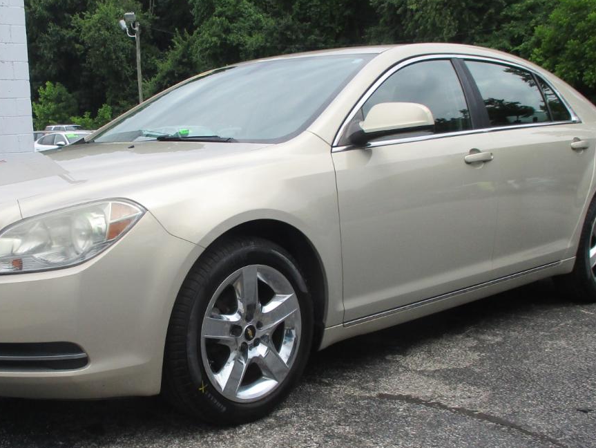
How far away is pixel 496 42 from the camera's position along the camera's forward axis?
30.1 metres

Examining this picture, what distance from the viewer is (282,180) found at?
3.31 metres

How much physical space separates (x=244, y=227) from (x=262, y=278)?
208mm

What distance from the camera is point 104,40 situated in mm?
56342

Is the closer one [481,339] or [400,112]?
[400,112]

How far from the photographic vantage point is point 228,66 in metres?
4.69

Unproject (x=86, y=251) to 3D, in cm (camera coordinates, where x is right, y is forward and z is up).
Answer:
(-71, 276, -9)

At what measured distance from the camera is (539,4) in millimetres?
30701

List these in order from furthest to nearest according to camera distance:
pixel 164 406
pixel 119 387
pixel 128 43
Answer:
pixel 128 43 > pixel 164 406 > pixel 119 387

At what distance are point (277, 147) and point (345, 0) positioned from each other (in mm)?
38571

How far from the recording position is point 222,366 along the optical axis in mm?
3124

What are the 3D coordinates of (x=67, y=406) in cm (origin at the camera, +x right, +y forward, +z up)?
(-96, 338, -76)

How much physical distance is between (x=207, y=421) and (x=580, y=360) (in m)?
1.95

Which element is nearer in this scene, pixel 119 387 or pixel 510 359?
pixel 119 387

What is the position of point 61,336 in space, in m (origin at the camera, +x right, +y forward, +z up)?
(-0.79, 2.71, -0.37)

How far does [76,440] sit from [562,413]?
1.88 meters

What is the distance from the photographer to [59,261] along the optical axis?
274 centimetres

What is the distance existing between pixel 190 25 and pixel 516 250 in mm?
62913

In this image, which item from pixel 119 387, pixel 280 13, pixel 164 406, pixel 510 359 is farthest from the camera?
pixel 280 13

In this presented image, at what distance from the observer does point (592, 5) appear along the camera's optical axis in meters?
23.8

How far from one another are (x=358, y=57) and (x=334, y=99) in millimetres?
451

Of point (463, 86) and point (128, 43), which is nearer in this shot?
point (463, 86)

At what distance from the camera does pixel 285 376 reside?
129 inches
